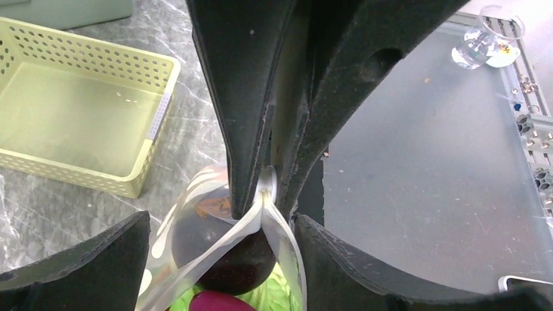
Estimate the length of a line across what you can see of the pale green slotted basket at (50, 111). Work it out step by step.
Actual size ≈ 21.7 cm
Edge pixels: (27, 173), (61, 32)
Size in the image = √((61 − 27)² + (173 − 32)²) = 145 px
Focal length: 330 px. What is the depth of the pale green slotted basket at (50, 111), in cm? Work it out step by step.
Distance = focal length × actual size / size in the image = 330 × 21.7 / 145 = 49.4 cm
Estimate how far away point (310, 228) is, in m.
0.123
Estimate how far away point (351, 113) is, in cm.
8.5
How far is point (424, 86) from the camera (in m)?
0.639
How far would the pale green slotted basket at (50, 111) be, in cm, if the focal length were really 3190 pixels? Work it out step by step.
Distance = focal length × actual size / size in the image = 3190 × 21.7 / 145 = 477.4 cm
